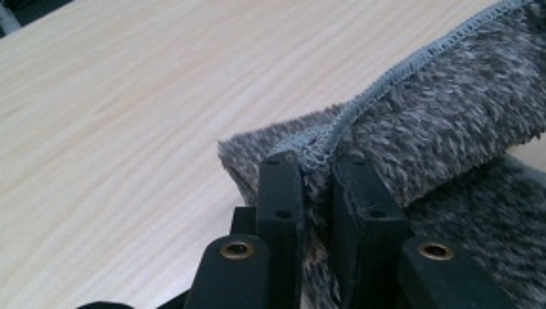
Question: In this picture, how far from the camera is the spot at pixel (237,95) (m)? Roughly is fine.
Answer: 0.28

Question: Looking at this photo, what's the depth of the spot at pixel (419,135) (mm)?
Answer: 98

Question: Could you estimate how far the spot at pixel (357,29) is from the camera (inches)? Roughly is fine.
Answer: 12

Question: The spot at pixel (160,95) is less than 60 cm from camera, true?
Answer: yes

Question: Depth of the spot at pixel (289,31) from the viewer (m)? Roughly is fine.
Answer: 0.32

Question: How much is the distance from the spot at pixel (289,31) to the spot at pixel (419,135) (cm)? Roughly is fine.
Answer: 24

